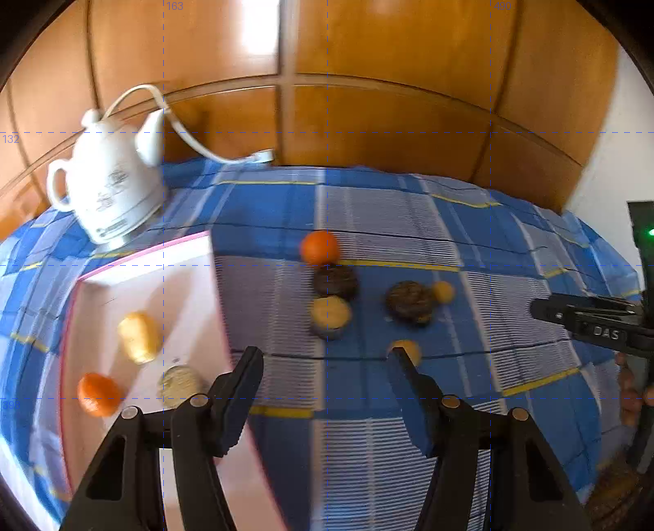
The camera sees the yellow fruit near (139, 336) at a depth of 16.5 centimeters.
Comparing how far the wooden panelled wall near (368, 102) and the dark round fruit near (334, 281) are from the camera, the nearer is the dark round fruit.
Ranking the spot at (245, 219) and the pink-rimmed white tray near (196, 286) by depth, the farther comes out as the spot at (245, 219).
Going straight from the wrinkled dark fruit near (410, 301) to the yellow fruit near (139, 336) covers 23.8 centimeters.
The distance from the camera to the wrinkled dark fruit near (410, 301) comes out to 21.6 centimeters.
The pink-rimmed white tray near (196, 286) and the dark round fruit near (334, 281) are 13.7 centimeters apart.
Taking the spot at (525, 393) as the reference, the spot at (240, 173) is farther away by 19.8 centimeters.
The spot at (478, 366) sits 20.1 centimeters from the camera.
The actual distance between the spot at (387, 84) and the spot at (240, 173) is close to 28.7 centimeters.
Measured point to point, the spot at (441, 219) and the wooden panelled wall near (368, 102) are 22.7 centimeters apart.
